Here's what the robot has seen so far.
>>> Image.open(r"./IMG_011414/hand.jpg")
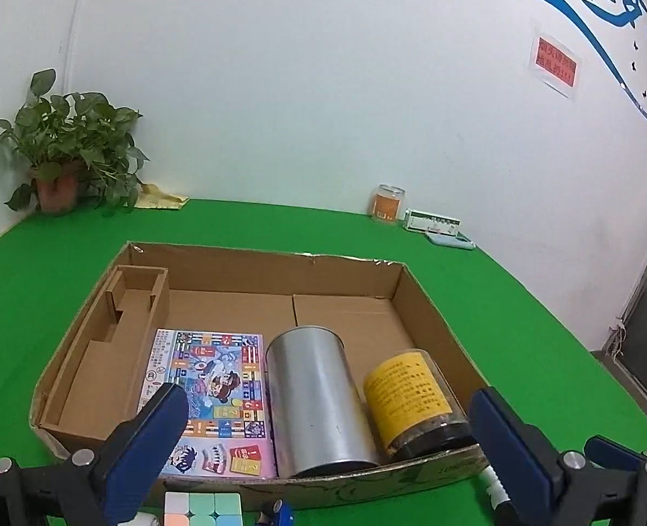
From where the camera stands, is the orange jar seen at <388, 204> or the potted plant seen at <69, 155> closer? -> potted plant
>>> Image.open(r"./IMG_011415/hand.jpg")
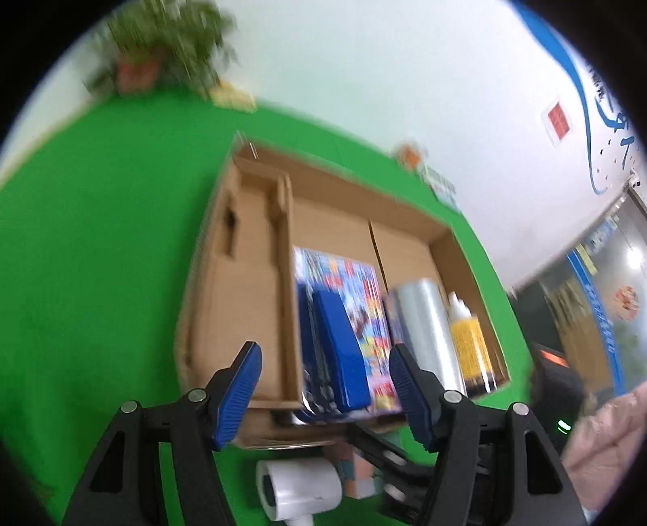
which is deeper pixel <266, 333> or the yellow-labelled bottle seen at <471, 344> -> yellow-labelled bottle seen at <471, 344>
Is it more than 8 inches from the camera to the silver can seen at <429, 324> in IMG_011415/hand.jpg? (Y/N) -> Y.
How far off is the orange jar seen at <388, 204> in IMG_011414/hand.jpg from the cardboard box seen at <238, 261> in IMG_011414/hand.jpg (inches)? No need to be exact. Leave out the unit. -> 24
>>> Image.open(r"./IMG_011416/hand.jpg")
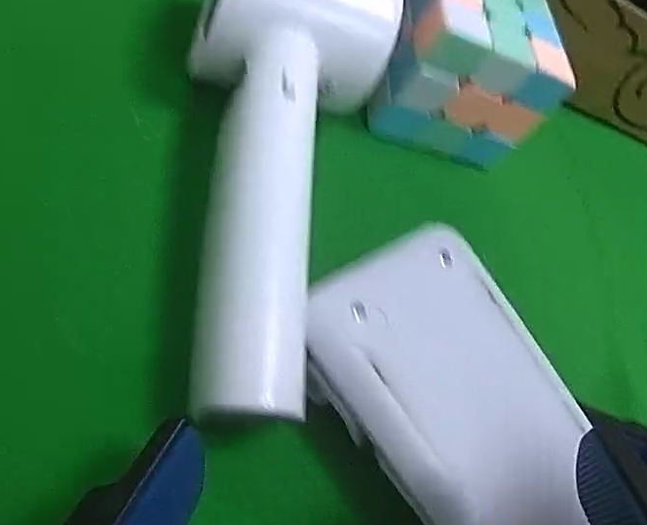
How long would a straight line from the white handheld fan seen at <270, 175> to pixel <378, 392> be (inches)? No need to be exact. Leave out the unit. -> 2
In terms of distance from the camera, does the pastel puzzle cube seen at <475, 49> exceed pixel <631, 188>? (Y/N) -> N.
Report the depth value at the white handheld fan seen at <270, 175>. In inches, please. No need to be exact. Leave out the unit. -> 6
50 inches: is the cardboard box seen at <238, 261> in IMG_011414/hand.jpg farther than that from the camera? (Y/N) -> N.
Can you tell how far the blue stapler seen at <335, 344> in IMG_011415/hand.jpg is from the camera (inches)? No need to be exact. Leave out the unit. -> 7
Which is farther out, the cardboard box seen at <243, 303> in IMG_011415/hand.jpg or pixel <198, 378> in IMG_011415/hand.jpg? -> cardboard box seen at <243, 303> in IMG_011415/hand.jpg
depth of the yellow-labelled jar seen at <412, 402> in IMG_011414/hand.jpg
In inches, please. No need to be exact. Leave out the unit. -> 10
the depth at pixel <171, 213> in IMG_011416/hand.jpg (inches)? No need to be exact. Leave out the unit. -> 6
